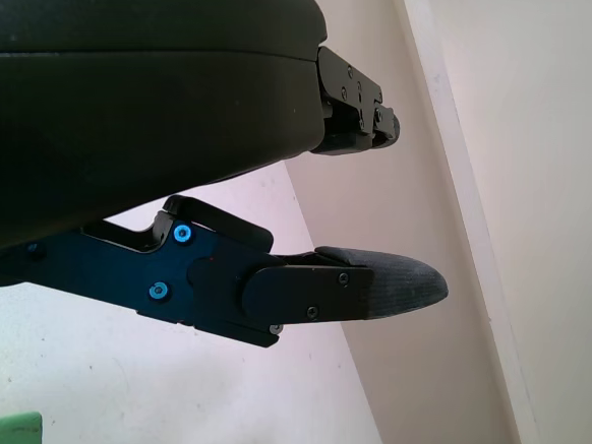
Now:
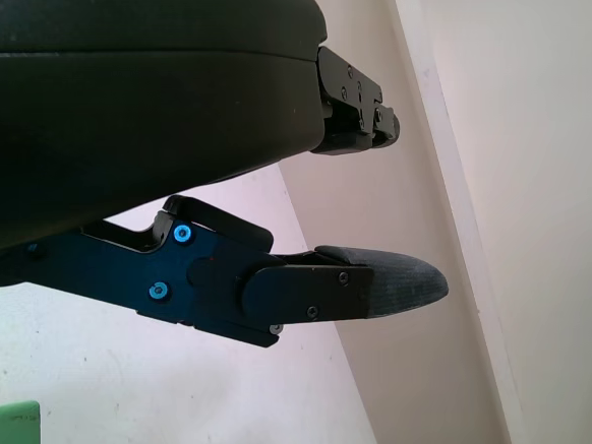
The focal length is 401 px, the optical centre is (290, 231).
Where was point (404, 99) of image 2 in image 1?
[414, 103]
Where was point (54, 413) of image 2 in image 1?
[58, 421]
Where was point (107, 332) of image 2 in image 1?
[113, 339]
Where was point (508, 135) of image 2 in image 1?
[520, 140]
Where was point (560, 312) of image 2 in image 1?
[574, 320]
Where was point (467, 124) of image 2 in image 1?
[478, 129]
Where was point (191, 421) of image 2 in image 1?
[197, 429]
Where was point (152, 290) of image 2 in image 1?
on the gripper
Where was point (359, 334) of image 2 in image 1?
[368, 341]
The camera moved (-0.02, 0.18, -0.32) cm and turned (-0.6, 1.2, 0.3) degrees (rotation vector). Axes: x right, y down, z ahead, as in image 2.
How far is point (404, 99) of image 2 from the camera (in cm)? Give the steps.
Match in image 1: (414, 103)
Lens distortion: small
Corrected for the turn = (414, 103) rotated by (0.6, -1.2, -0.3) degrees = (405, 99)
Parallax in x = 405 − 404 = 1 px, too small to triangulate
Estimated depth ≈ 46.9 cm
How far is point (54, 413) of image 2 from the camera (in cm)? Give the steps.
Match in image 1: (58, 421)
Lens distortion: small
Corrected for the turn = (58, 421) rotated by (0.6, -1.2, -0.3) degrees = (49, 419)
Parallax in y = 419 − 413 = 6 px, too small to triangulate
Estimated depth ≈ 18.0 cm
